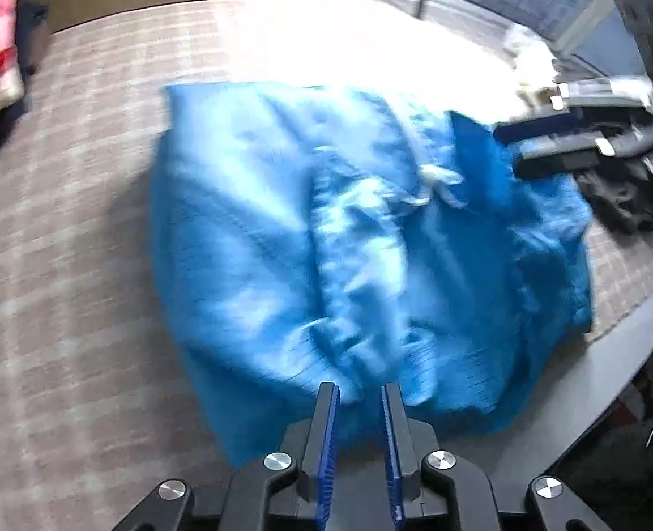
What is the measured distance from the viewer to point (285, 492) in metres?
0.067

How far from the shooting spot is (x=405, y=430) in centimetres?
8.5

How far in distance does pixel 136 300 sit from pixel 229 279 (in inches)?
3.37

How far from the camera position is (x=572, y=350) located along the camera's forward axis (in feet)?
0.903

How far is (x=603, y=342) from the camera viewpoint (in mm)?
294

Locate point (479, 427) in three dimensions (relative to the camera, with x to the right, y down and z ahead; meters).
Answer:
(0.110, 0.116, 0.214)

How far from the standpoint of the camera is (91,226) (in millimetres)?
209

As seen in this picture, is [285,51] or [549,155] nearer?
[549,155]

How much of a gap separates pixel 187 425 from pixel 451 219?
217 millimetres

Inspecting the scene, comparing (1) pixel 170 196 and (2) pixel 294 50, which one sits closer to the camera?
(1) pixel 170 196

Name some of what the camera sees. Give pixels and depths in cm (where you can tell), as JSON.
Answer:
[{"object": "beige-and-white checked cloth", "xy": [54, 234]}, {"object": "table", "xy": [581, 387], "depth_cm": 25.9}]

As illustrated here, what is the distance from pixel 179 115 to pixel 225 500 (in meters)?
0.199

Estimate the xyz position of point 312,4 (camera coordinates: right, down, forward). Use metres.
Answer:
(-0.033, -0.393, 0.412)

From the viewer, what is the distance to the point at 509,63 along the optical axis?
0.525 m

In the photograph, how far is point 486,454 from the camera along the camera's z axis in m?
0.210

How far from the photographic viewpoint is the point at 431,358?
19.2 centimetres

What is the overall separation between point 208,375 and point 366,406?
0.263 ft

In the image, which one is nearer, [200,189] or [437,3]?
[200,189]
